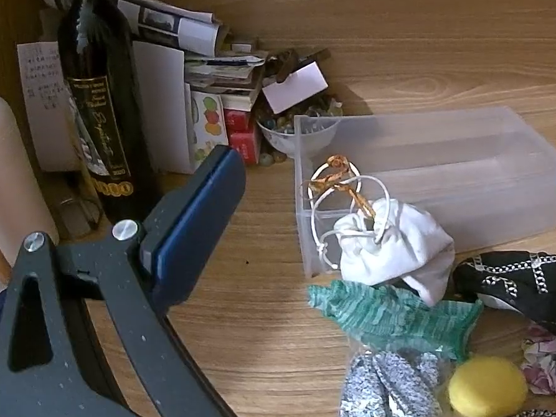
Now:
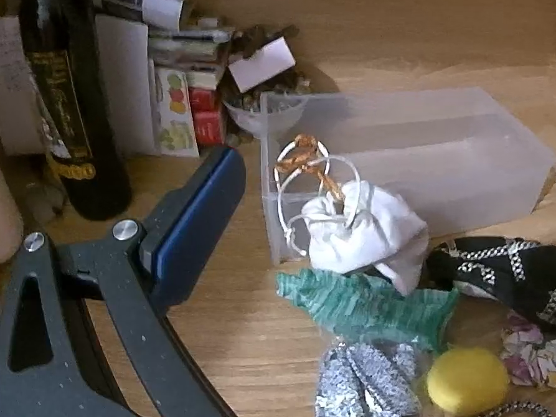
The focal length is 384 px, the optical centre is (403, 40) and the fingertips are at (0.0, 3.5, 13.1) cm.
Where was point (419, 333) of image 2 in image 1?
[443, 343]
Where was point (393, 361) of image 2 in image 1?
[417, 369]
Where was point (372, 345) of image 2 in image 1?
[398, 354]
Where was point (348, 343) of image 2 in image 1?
[375, 351]
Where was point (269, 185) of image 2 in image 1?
[303, 203]
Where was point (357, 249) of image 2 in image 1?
[386, 263]
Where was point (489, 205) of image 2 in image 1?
[514, 220]
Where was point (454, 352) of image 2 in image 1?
[475, 361]
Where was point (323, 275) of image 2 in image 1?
[353, 286]
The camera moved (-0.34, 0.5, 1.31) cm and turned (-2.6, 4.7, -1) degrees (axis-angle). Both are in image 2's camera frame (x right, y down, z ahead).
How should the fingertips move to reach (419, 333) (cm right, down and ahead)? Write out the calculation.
Same point in image 1: (443, 343)
Lens distortion: too large to triangulate
Depth ≈ 18.2 cm
Right of the camera ≈ 0.9 cm
Down from the camera ≈ 17.8 cm
From the fingertips = (right, down, depth) − fingertips = (0.9, 17.8, 18.2) − (0.0, 3.5, 13.1) = (0.9, 14.3, 5.1) cm
If I closed now, would that point be between the fingertips? no
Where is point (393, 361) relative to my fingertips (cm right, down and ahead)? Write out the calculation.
Same point in image 1: (417, 369)
Lens distortion: too large to triangulate
Depth ≈ 16.6 cm
Right of the camera ≈ -0.6 cm
Down from the camera ≈ 18.9 cm
From the fingertips = (right, down, depth) − fingertips = (-0.6, 18.9, 16.6) − (0.0, 3.5, 13.1) = (-0.6, 15.4, 3.5) cm
If I closed now, would that point be between the fingertips? no
